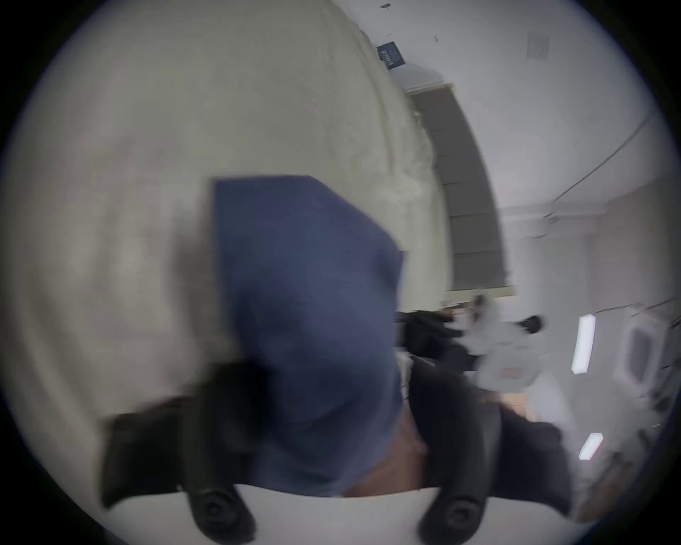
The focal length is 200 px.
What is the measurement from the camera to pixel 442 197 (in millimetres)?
780

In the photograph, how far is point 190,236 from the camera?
69mm

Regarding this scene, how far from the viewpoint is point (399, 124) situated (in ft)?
1.441

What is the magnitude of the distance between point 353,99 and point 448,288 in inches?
31.82

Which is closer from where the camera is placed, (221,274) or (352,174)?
(221,274)

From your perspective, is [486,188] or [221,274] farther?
[486,188]

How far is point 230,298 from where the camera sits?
0.079 meters

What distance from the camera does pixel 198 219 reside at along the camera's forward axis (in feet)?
0.237

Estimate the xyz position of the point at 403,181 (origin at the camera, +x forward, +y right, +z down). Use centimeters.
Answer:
(38.1, 13.1, -19.2)

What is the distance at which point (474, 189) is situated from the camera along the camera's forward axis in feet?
2.348

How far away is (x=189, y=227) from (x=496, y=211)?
100.1cm

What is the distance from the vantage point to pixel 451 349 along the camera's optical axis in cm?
17.3

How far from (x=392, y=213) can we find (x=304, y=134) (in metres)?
0.202

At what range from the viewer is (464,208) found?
0.748 metres

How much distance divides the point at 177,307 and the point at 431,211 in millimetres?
749

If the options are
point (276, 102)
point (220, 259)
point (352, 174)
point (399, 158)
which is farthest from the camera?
point (399, 158)

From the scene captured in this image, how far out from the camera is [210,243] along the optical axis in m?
0.074

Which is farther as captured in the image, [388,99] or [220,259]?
[388,99]

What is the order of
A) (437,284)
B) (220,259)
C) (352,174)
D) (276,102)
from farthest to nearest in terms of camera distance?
(437,284) > (352,174) > (276,102) > (220,259)

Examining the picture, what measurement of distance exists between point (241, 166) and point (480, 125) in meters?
1.899

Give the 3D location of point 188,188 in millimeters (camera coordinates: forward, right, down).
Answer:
(67, -67, -37)

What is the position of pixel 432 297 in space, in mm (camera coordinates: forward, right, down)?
(553, 270, 72)

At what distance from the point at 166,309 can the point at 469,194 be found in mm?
995
